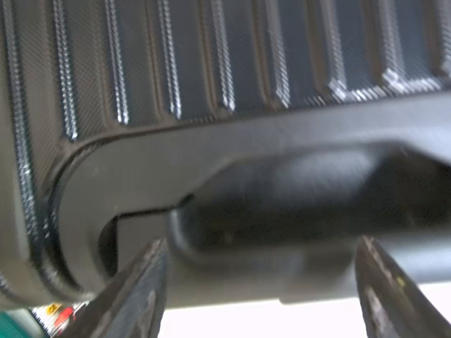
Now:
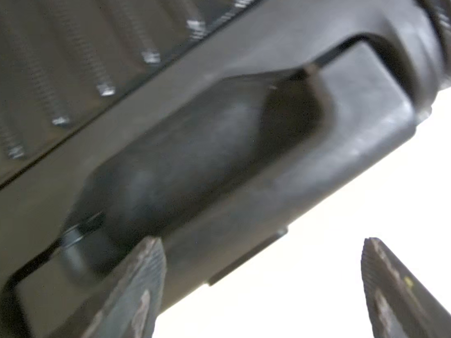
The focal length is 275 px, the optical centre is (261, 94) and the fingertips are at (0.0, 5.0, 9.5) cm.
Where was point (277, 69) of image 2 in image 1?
[447, 156]
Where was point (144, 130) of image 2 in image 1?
[295, 150]
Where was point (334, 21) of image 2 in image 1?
out of view
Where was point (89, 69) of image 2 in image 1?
[276, 71]
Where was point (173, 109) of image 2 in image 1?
[330, 144]
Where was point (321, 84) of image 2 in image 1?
out of view
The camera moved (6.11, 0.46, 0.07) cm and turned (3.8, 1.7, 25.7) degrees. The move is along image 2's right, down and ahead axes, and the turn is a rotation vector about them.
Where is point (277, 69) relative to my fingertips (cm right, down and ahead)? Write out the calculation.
Same point in image 1: (447, 156)
Lens distortion: small
Corrected for the turn = (447, 156) rotated by (-3.8, -1.7, -25.7) degrees = (449, 89)
Disparity in x = 449 - 277 = 172 px
Pixels from centre = 449 - 261 = 188 px
Depth = (focal length · move right - pixels from centre · move ahead) / disparity = (275 · 6.11 - 188 · 0.07) / 172 = (1680.25 - 13.16) / 172 = 1667.09 / 172 = 9.7 cm
Right of the camera = (x - centre x) · depth / focal length = (277 - 261) · 9.7 / 275 = 0.6 cm
Down from the camera = (y - centre y) · depth / focal length = (69 - 94) · 9.7 / 275 = -0.9 cm
Offset = (right, down, depth) - fingertips = (0.6, -0.9, 9.7) - (0.0, 5.0, 9.5) = (0.6, -5.9, 0.2) cm
If I closed now, would that point be between the fingertips? no
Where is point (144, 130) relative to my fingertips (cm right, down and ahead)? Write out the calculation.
Same point in image 1: (295, 150)
Lens distortion: small
Corrected for the turn = (295, 150) rotated by (-3.8, -1.7, -25.7) degrees = (313, 150)
Disparity in x = 313 - 144 = 169 px
Pixels from centre = 313 - 261 = 52 px
Depth = (focal length · move right - pixels from centre · move ahead) / disparity = (275 · 6.11 - 52 · 0.07) / 169 = (1680.25 - 3.64) / 169 = 1676.61 / 169 = 9.9 cm
Right of the camera = (x - centre x) · depth / focal length = (144 - 261) · 9.9 / 275 = -4.2 cm
Down from the camera = (y - centre y) · depth / focal length = (130 - 94) · 9.9 / 275 = 1.3 cm
Offset = (right, down, depth) - fingertips = (-4.2, 1.3, 9.9) - (0.0, 5.0, 9.5) = (-4.2, -3.7, 0.4) cm
If I closed now, would that point be between the fingertips? no
